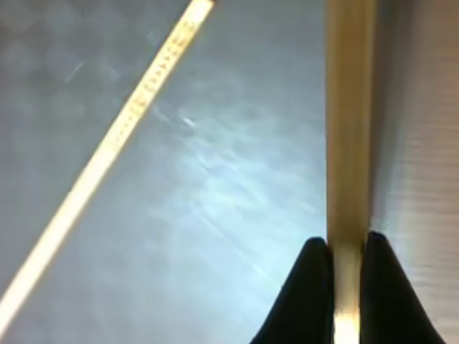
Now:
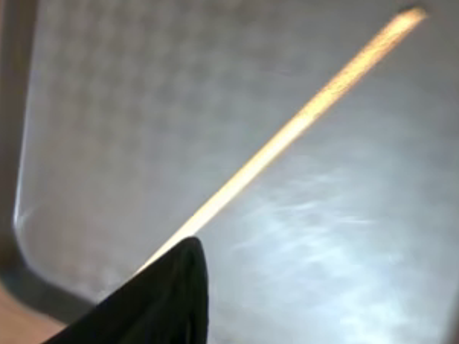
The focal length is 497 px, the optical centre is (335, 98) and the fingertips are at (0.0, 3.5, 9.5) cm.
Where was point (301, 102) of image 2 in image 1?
[103, 129]
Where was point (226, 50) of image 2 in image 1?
out of view
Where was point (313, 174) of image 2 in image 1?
[139, 209]
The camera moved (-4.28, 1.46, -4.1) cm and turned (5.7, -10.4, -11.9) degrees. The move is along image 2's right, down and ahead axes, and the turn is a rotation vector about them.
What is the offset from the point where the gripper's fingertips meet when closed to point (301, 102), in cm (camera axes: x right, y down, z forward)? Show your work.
Same point in image 1: (103, 129)
Lens distortion: small
Without the rotation = (103, 129) rotated by (-5.7, 10.4, 11.9) degrees = (198, 138)
Disparity in x = 198 - 301 = -103 px
Pixels from centre = 198 - 335 = -137 px
Depth = (focal length * move right - pixels from centre * move ahead) / disparity = (497 * (-4.28) - (-137) * (-4.1)) / (-103) = (-2127.16 - 561.7) / (-103) = -2688.86 / (-103) = 26.1 cm
Right of the camera = (x - centre x) * depth / focal length = (301 - 335) * 26.1 / 497 = -1.8 cm
Down from the camera = (y - centre y) * depth / focal length = (102 - 98) * 26.1 / 497 = 0.2 cm
Offset = (right, down, depth) - fingertips = (-1.8, 0.2, 26.1) - (0.0, 3.5, 9.5) = (-1.8, -3.3, 16.6) cm
Would closing now pinch that exact spot? no
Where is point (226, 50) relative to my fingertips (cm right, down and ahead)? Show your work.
Same point in image 1: out of view, so can't triangulate
Depth by eye ≈ 26.2 cm
Right of the camera = (x - centre x) * depth / focal length = (226 - 335) * 26.2 / 497 = -5.7 cm
Down from the camera = (y - centre y) * depth / focal length = (50 - 98) * 26.2 / 497 = -2.5 cm
Offset = (right, down, depth) - fingertips = (-5.7, -2.5, 26.2) - (0.0, 3.5, 9.5) = (-5.7, -6.0, 16.7) cm
Would closing now pinch that exact spot? no
